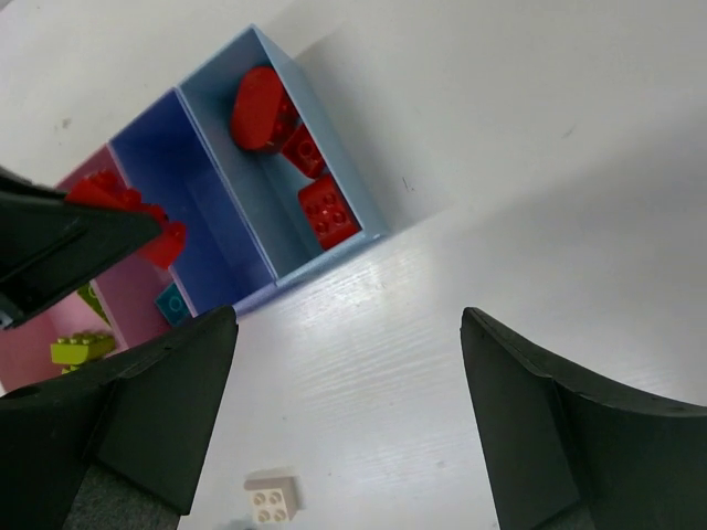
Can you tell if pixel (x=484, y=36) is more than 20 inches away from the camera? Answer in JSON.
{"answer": false}

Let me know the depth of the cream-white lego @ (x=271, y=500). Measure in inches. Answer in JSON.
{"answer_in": 14.7}

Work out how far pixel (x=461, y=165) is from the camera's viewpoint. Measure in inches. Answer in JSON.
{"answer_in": 13.0}

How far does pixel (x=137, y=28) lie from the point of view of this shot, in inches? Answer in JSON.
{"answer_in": 15.9}

